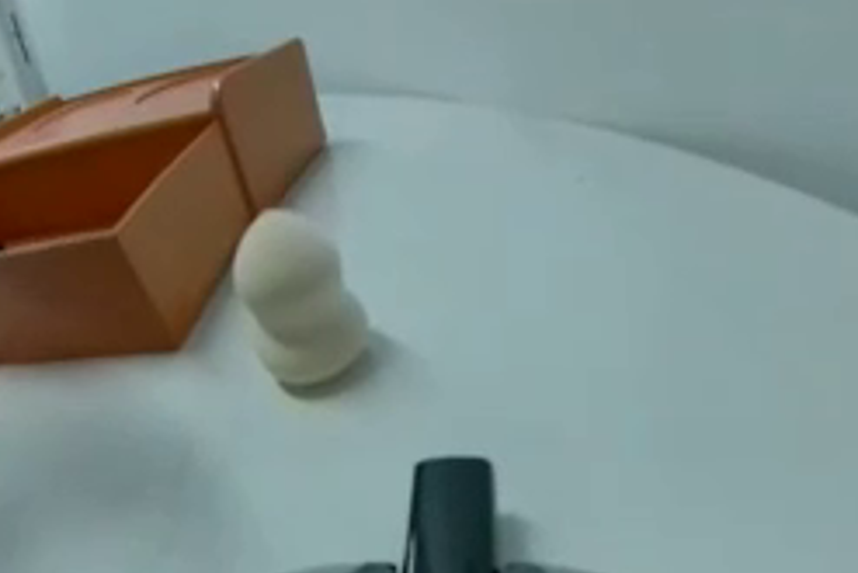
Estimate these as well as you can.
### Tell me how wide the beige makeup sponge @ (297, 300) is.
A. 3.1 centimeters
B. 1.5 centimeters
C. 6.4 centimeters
A

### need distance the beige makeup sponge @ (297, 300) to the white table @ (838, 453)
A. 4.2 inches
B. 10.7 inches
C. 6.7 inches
C

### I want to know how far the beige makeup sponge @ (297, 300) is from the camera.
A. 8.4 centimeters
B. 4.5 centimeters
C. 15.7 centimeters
C

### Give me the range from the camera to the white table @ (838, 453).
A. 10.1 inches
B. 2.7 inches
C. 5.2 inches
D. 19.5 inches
C

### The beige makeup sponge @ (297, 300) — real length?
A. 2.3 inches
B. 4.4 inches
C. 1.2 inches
A

